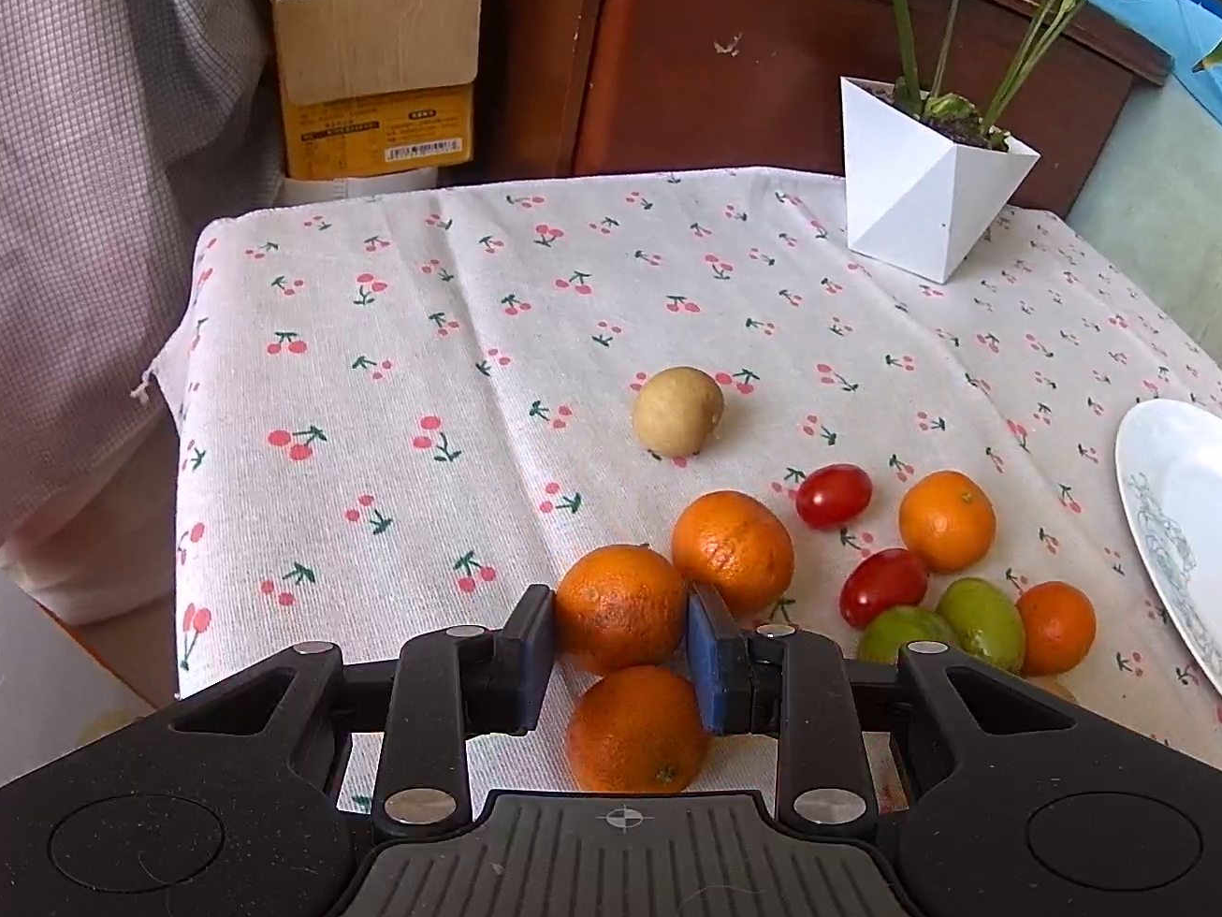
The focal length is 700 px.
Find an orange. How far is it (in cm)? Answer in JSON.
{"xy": [618, 608], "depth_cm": 13.9}
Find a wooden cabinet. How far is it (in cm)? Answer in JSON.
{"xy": [763, 21], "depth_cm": 29.6}
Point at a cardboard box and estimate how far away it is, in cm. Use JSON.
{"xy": [377, 41], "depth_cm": 34.6}
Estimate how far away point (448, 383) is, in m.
0.22
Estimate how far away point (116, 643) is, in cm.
41.8
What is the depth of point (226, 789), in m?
0.06
